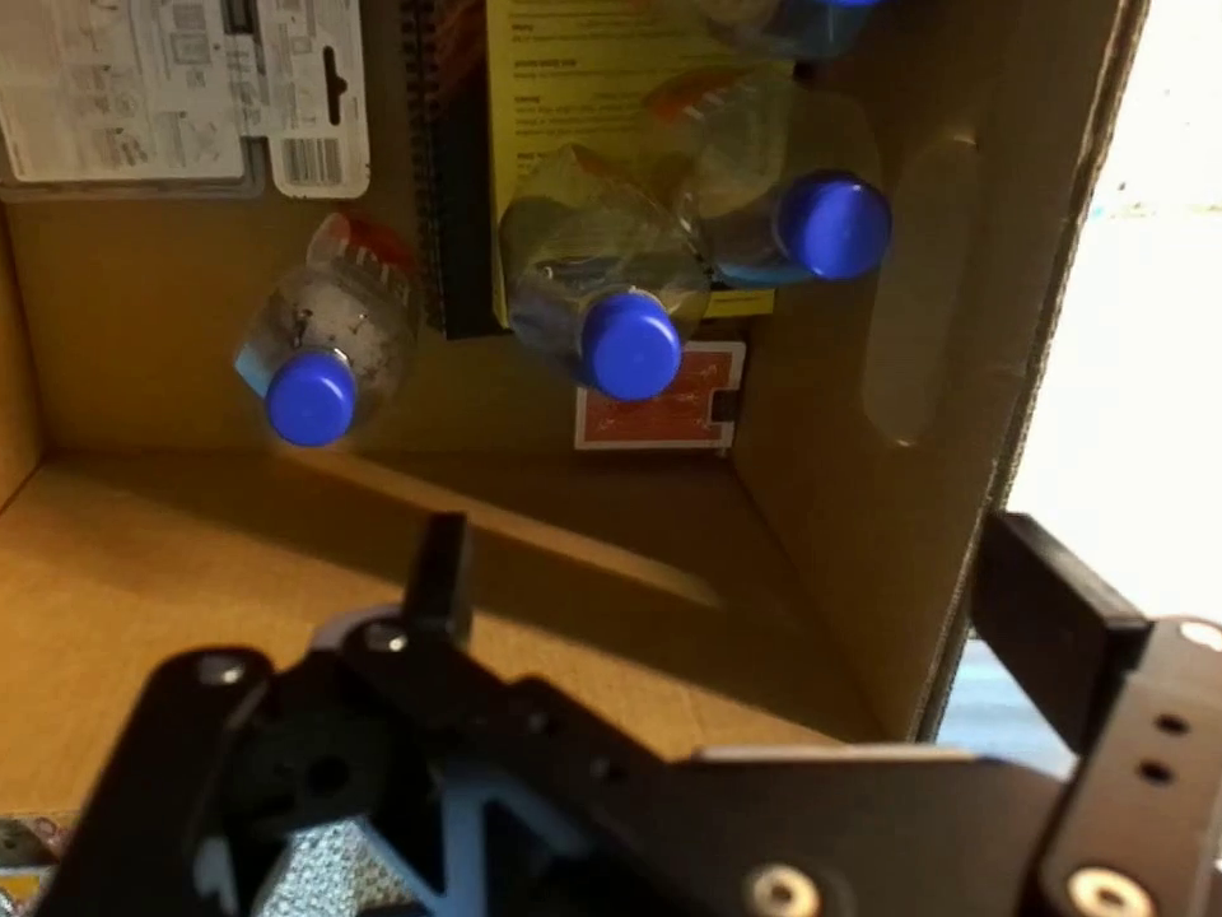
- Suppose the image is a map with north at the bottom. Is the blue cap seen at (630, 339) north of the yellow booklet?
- Yes.
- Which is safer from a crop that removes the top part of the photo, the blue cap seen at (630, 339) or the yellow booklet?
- The blue cap.
